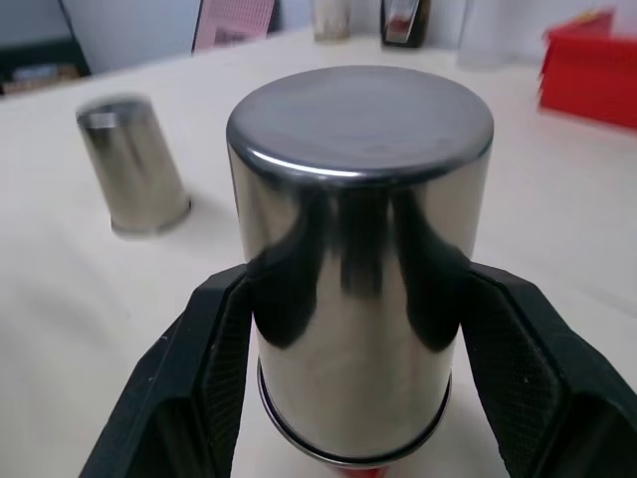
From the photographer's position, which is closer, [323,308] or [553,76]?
[323,308]

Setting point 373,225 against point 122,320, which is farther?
point 122,320

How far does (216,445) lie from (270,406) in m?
0.042

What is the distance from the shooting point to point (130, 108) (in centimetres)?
26.7

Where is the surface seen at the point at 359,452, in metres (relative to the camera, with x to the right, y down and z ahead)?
(0.011, 0.053, 0.096)

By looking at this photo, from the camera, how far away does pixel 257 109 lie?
0.084 m

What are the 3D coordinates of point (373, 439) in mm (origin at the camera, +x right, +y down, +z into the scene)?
(14, 48, 93)

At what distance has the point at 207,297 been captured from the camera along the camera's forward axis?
0.076m

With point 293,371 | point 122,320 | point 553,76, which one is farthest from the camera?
point 553,76

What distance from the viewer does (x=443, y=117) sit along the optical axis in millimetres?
78

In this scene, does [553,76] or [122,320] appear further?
[553,76]

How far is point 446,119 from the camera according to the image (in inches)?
3.02

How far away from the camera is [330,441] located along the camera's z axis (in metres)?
0.095

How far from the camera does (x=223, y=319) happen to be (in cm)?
7.2

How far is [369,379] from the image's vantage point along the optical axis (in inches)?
3.28

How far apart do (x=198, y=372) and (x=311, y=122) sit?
5.0cm

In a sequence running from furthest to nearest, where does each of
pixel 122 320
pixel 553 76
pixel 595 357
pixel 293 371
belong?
pixel 553 76
pixel 122 320
pixel 293 371
pixel 595 357

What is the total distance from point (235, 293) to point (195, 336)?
15 mm

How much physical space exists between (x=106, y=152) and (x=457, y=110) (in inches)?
9.85

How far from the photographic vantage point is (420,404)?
9.3 cm

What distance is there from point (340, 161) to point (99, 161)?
25.6 centimetres

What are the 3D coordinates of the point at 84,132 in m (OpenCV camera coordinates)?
(-0.152, -0.070, 0.257)
